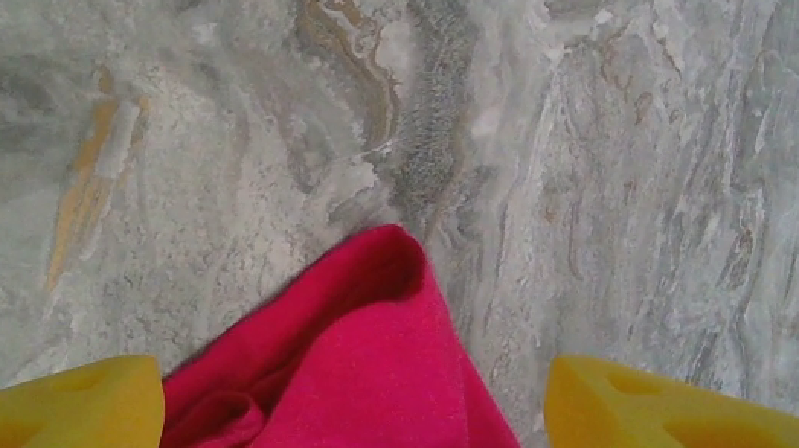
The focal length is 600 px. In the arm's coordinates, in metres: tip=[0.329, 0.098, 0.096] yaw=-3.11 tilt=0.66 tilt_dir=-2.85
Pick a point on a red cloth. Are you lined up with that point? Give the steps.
Red cloth: at (339, 410)
Spot straight below the gripper: (165, 226)
Gap right in the image ≈ 0.040 m
Gap up in the image ≈ -0.062 m
Image right, in the arm's axes = (cos(yaw), sin(yaw)) = (cos(-3.11), sin(-3.11)) = (-1.000, -0.032)
Image up, in the arm's axes = (-sin(yaw), cos(yaw)) = (0.032, -1.000)
Move = gap right × image right + gap up × image up = 0.040 × (-1.000, -0.032) + (-0.062) × (0.032, -1.000) = (-0.042, 0.061) m
New position = tip + move = (0.329, 0.098) + (-0.042, 0.061) = (0.287, 0.159) m
Length of the move = √((-0.042)² + 0.061²) = 0.074 m
Lined up (within 0.02 m)? 0.074 ≥ 0.02, so no
